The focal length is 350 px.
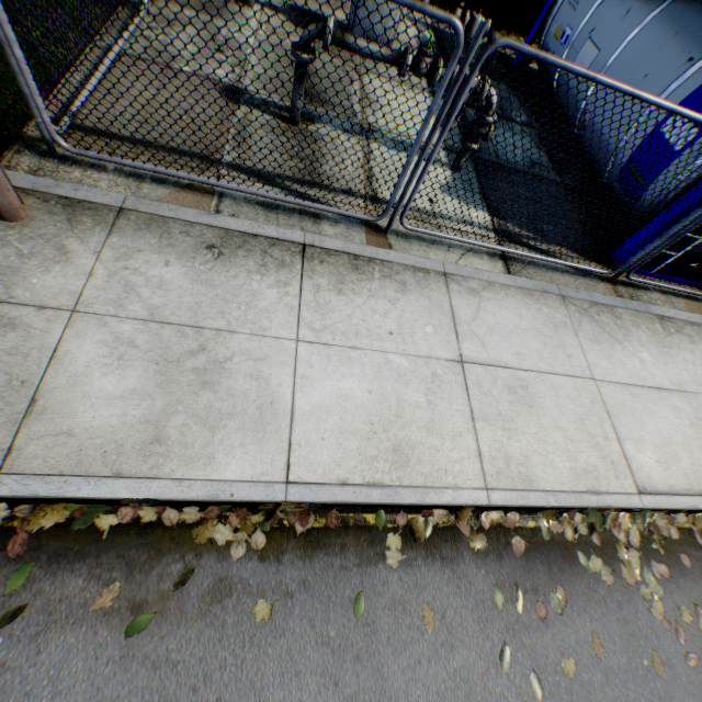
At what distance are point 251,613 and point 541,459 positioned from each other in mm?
2997

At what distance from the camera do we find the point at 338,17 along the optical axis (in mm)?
7668

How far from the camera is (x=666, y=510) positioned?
12.6 ft

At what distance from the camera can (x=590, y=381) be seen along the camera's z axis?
4383mm

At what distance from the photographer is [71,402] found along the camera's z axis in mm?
2686

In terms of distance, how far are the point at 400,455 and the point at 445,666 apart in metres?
1.58

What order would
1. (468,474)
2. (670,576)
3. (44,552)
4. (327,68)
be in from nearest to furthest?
(44,552)
(468,474)
(670,576)
(327,68)

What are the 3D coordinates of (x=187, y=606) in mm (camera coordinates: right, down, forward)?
(-1148, 1785, 2457)

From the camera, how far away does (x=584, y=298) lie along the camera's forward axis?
5.18 metres

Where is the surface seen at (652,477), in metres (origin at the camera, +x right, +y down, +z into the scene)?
(3.36, 1.41, 3.91)

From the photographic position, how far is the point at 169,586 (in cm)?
248

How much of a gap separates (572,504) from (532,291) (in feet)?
9.15

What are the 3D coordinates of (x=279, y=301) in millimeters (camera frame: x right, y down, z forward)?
(-749, -520, 3660)

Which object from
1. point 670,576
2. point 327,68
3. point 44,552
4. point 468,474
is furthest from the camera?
point 327,68

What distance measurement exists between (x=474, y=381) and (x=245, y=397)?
7.95ft

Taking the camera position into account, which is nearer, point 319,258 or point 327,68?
point 319,258

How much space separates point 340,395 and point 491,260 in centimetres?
319

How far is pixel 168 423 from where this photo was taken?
280cm

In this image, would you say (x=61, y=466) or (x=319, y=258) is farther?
(x=319, y=258)

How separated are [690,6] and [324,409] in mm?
8145

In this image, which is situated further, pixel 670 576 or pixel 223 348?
pixel 670 576

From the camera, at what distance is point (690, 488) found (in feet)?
13.1

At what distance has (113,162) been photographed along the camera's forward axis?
12.3 ft
